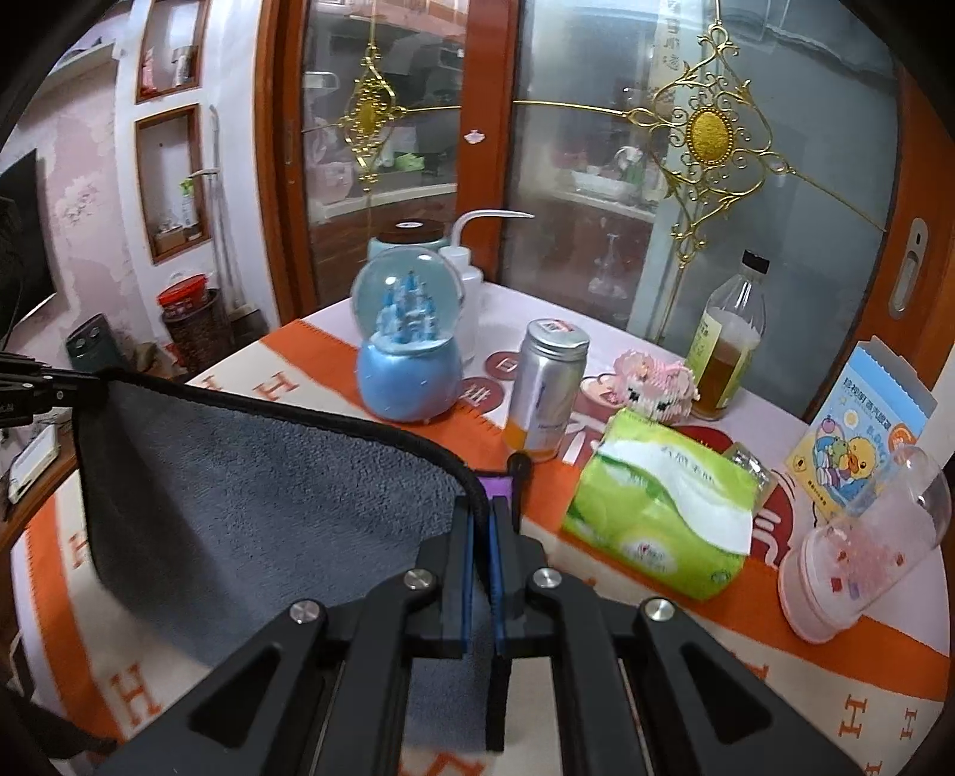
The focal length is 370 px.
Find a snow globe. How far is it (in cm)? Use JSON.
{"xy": [409, 353], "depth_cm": 29.9}
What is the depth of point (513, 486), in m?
0.273
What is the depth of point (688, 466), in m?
0.225
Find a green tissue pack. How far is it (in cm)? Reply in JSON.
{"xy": [663, 508], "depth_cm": 20.5}
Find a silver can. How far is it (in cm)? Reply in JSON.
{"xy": [547, 388], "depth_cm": 26.8}
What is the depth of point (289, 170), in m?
0.814
